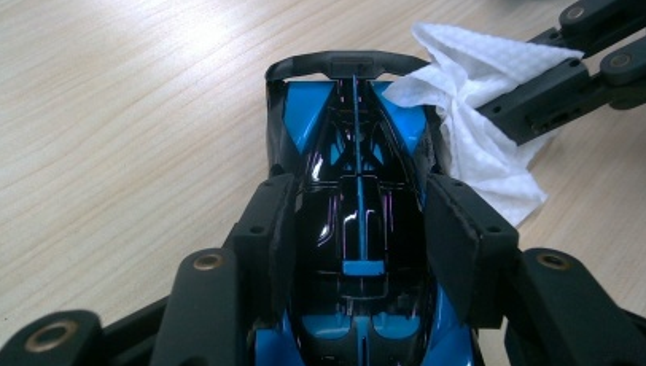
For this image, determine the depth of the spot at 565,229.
13.6cm
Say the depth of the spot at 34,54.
19.5cm
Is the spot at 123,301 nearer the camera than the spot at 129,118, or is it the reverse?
the spot at 123,301
